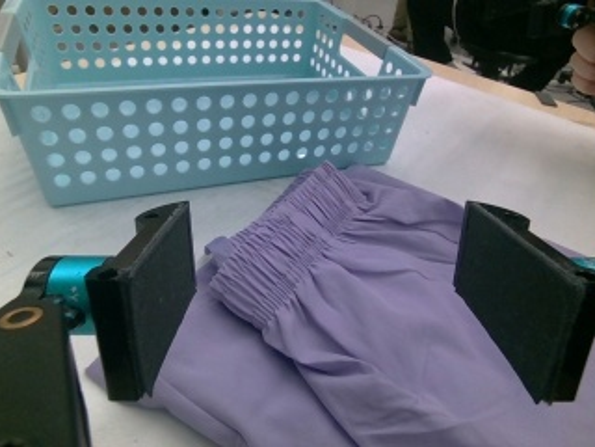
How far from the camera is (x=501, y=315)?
9.0 centimetres

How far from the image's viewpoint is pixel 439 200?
0.279m

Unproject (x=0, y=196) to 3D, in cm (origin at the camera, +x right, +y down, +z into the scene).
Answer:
(-19.9, -1.8, 26.5)

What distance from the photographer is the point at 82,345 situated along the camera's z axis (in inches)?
7.68

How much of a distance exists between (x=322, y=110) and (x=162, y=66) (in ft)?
0.738

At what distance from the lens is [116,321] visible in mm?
70

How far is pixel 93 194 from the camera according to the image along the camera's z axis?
0.265m

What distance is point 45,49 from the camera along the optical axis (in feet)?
1.117

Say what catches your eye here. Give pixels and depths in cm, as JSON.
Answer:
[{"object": "purple garment", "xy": [378, 315], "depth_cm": 20.1}]

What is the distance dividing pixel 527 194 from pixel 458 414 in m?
0.246

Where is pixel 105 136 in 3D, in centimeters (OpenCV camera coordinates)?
(-11.6, -5.2, 24.1)

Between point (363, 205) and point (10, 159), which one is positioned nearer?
point (363, 205)

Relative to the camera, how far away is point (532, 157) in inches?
16.20

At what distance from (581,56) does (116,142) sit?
15.21 inches

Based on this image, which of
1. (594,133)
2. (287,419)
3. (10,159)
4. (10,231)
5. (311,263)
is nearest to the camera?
(287,419)

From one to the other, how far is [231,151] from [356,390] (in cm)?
18.3

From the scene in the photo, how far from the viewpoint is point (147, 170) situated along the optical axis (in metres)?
0.268

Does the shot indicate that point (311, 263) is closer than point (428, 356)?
No
